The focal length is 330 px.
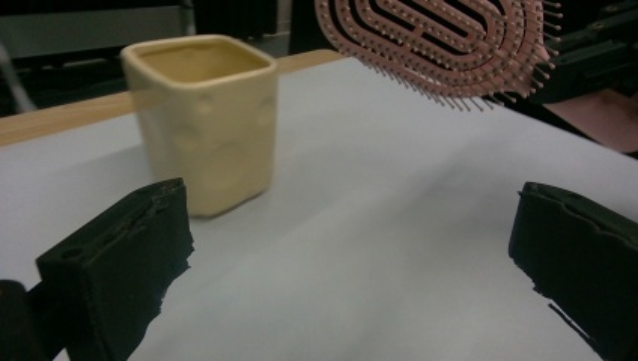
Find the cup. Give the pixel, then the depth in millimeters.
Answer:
[203,119], 197 millimeters

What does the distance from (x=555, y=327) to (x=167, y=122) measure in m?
0.289

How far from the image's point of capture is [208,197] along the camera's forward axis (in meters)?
0.235

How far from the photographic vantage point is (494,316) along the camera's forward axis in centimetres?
22.1

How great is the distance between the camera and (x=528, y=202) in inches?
3.25

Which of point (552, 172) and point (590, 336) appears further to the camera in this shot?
point (552, 172)

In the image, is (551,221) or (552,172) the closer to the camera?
(551,221)

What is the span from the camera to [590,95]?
186 millimetres

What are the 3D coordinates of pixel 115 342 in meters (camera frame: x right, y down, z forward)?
(-0.038, 0.030, 0.060)

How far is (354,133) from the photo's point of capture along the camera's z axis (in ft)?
1.267

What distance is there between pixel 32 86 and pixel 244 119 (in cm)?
191.6

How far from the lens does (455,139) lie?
1.333 ft

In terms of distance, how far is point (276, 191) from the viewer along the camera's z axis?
29.0 centimetres

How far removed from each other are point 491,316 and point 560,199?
0.180 meters

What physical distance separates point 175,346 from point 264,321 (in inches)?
1.98

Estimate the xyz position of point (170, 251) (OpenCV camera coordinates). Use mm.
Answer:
(-36, 17, 80)

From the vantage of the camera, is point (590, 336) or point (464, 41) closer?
point (590, 336)

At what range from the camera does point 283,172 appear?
1.027 feet
